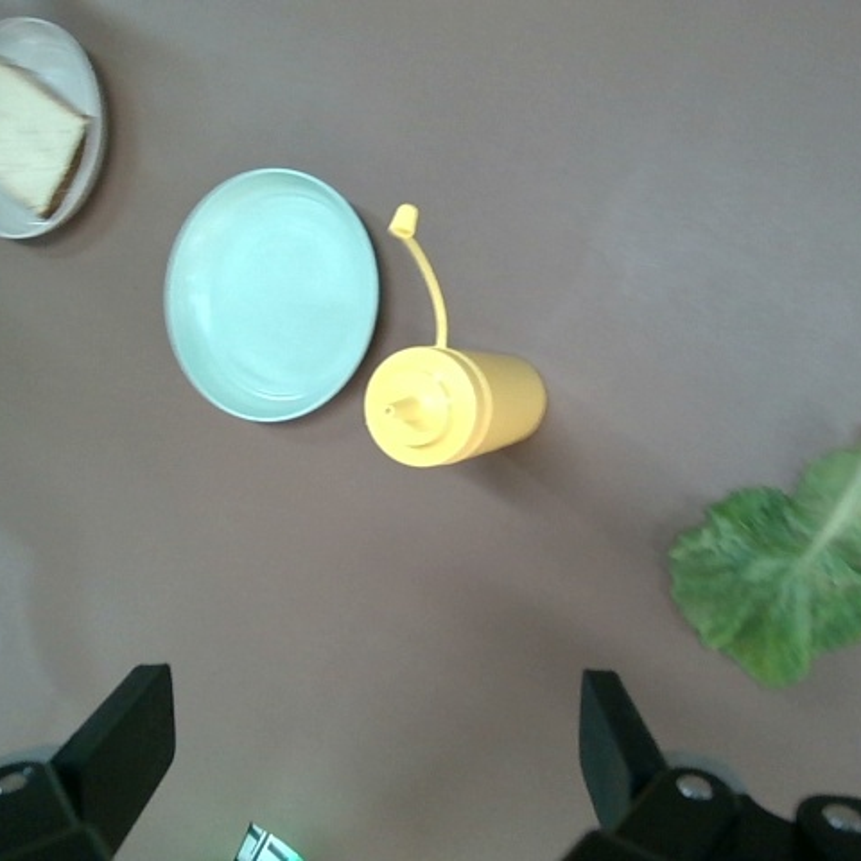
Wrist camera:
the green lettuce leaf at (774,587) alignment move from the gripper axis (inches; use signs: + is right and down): (+8.9, +2.6)
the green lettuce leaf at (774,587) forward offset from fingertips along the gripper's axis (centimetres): 25.5
